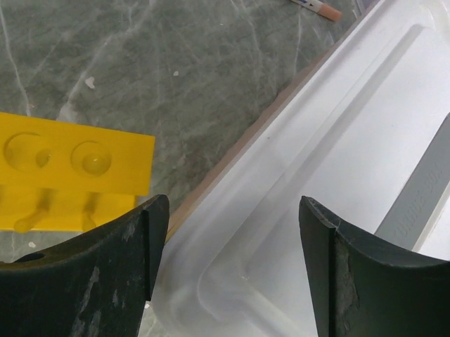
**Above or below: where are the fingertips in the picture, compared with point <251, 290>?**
above

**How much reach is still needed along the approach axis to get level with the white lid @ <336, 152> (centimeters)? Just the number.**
4.3

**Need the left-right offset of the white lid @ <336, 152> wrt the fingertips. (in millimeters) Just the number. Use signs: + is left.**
-60

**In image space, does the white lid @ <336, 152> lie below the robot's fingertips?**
no

